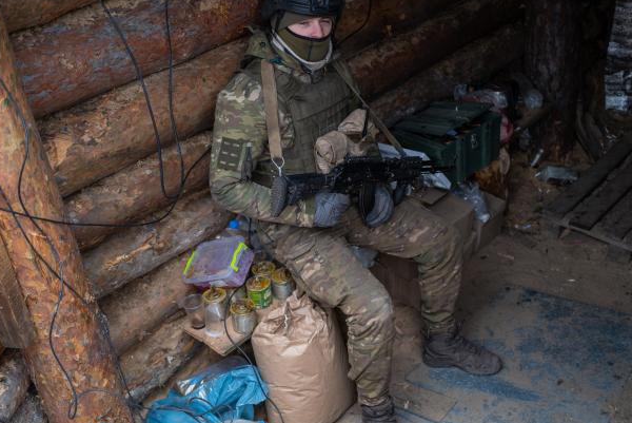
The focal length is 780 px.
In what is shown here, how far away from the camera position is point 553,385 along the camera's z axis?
178 inches

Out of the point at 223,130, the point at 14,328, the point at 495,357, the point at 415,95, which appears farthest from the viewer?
the point at 415,95

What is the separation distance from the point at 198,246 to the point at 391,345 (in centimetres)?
119

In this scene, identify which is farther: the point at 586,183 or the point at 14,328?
the point at 586,183

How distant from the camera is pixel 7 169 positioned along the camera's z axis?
296cm

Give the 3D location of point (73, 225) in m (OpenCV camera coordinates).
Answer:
(-1.12, 0.06, 3.56)

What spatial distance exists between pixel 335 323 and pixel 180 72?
156cm

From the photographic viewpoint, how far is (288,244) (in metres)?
4.14

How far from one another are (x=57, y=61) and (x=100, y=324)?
46.8 inches

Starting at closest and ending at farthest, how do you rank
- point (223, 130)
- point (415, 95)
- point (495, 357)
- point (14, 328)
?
point (14, 328), point (223, 130), point (495, 357), point (415, 95)

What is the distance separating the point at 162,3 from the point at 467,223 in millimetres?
2617

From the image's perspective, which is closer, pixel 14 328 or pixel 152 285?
pixel 14 328

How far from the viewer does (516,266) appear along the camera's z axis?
18.6ft

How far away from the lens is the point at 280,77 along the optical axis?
400 centimetres

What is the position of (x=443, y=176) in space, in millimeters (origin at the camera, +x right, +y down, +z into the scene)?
(877, -238, 5321)

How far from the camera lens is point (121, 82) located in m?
3.72

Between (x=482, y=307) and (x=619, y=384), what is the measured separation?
3.43 ft

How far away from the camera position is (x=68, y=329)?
11.0 ft

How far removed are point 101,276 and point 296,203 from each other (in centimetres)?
104

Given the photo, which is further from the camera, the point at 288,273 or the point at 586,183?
the point at 586,183

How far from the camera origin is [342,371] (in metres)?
4.25

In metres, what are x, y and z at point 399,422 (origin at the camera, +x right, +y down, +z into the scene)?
(0.47, 1.18, 4.34)

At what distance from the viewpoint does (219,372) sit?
431 cm
